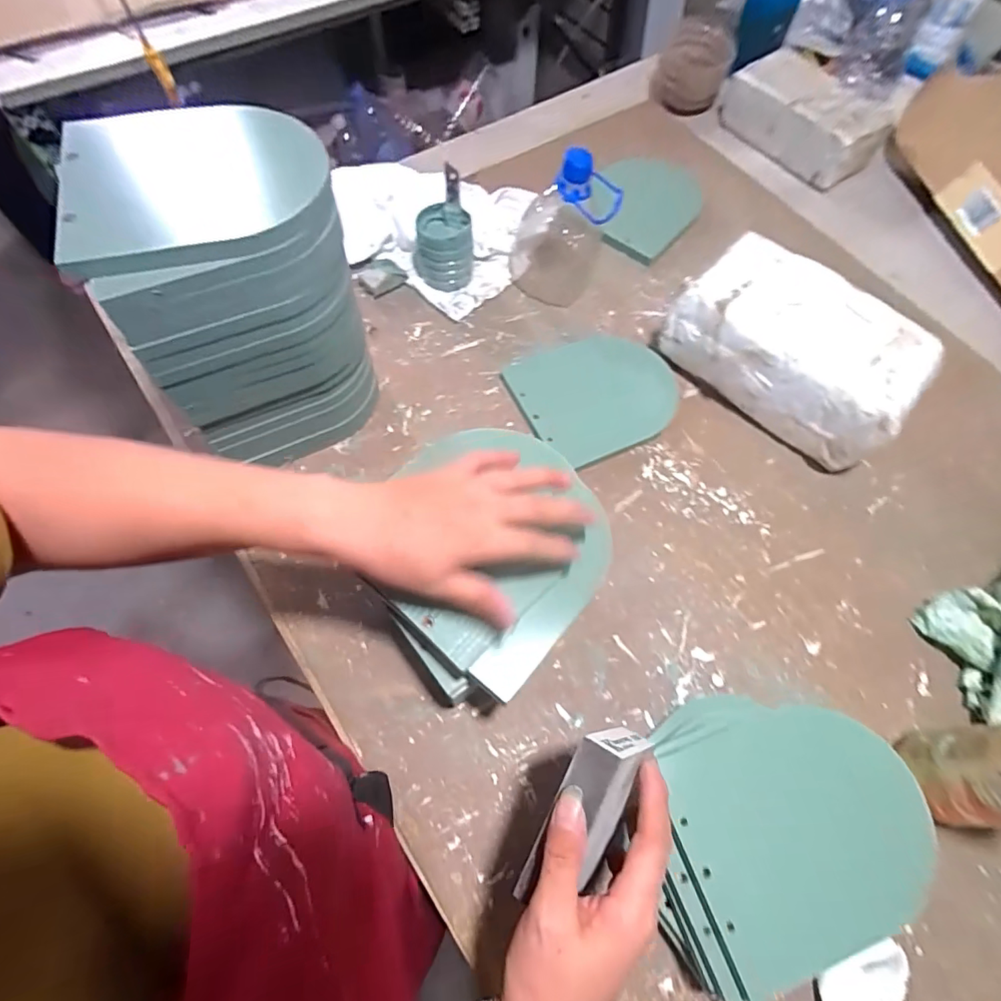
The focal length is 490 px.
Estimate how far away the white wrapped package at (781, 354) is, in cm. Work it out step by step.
Opposite edges: (687, 283), (904, 422)
Real span: about 26.9 cm
Span in the image = sqrt((904 - 687)^2 + (422 - 283)^2) = 258 px
Depth = focal length * real span / span in the image = 490 * 26.9 / 258 = 51.1 cm
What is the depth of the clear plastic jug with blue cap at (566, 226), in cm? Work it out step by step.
Opposite edges: (589, 151), (524, 294)
Real span: about 17.9 cm
Span in the image = sqrt((589 - 524)^2 + (294 - 151)^2) = 157 px
Depth = focal length * real span / span in the image = 490 * 17.9 / 157 = 55.9 cm
